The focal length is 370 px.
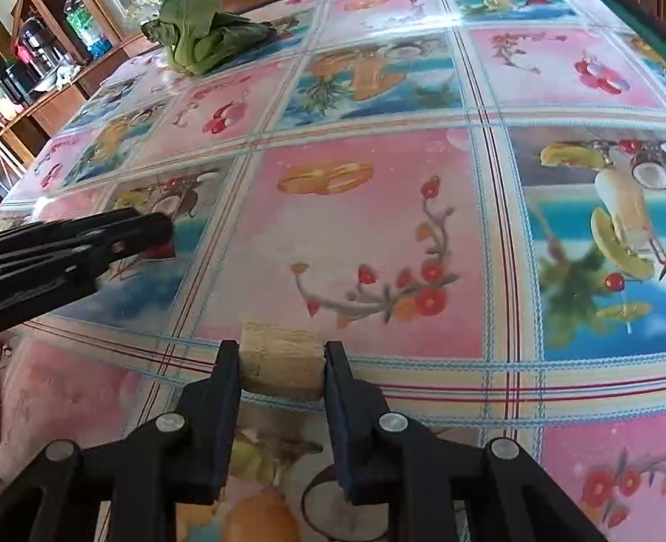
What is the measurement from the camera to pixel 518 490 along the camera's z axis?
0.06m

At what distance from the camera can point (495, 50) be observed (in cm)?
22.4

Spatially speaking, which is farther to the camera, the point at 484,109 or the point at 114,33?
the point at 114,33

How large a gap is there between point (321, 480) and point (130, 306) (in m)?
0.14

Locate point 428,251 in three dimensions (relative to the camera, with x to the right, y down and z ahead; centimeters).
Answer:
(3.9, -0.7, 14.9)

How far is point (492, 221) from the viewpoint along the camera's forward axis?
0.484ft

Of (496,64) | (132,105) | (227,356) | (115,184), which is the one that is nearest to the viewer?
(227,356)

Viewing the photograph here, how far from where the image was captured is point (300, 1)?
40.6 cm

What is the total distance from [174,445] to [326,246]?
4.50 inches

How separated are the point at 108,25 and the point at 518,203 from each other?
5.224ft

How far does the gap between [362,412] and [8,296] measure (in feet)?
0.39

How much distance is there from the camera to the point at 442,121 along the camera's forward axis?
7.58 inches

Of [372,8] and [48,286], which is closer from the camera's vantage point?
[48,286]

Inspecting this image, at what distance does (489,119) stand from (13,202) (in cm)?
54.5

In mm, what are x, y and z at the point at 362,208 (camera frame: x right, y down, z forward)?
(14, -29, 173)

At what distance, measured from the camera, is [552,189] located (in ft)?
0.48

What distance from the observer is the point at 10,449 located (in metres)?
0.14

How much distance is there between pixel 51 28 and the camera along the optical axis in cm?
98.6

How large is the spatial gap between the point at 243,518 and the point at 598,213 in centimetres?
18.4

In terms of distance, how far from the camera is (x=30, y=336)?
0.20m

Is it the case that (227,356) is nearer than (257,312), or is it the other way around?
(227,356)

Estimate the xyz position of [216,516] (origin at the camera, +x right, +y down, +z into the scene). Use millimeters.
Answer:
(-38, 89, 109)

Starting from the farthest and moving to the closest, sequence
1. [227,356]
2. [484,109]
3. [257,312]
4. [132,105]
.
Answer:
1. [132,105]
2. [484,109]
3. [257,312]
4. [227,356]
